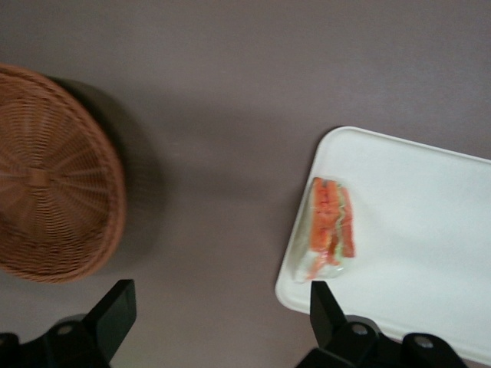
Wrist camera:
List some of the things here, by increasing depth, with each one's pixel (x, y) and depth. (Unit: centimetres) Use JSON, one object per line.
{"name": "wrapped sandwich", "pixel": [325, 236], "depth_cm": 30.3}
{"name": "white tray", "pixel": [422, 213], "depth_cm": 36.6}
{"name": "brown wicker basket", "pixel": [63, 198], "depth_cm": 42.4}

